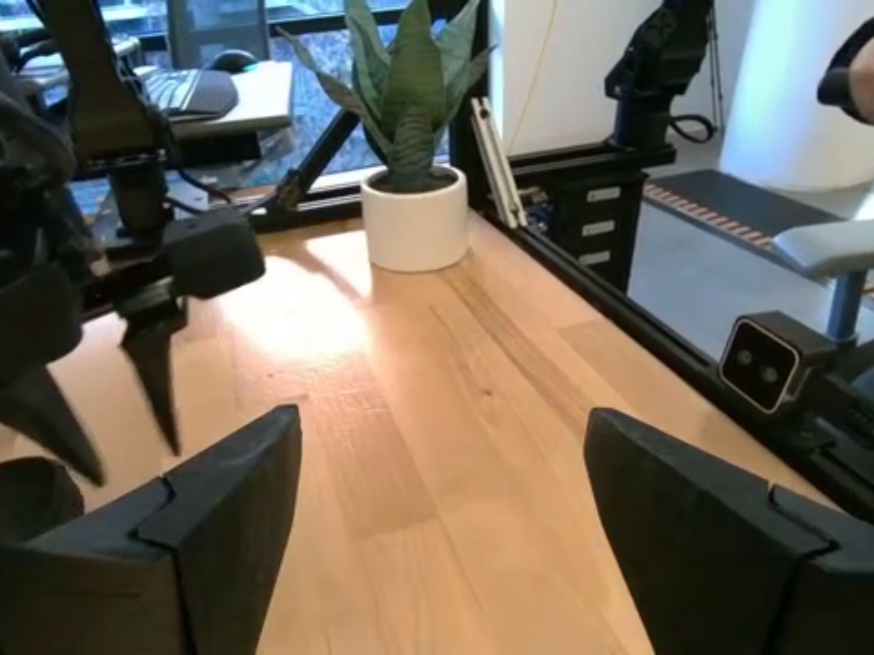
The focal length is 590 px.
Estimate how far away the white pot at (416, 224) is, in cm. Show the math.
Real size: about 9.3 cm
Edge pixels: (365, 224), (466, 217)
Apparent size = sqrt((466 - 365)^2 + (224 - 217)^2) = 101 px
Distance from the camera = focal length * real size / apparent size = 590 * 9.3 / 101 = 54.3 cm
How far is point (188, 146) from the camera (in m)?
0.878
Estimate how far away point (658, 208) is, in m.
2.907
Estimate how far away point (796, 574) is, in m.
0.058
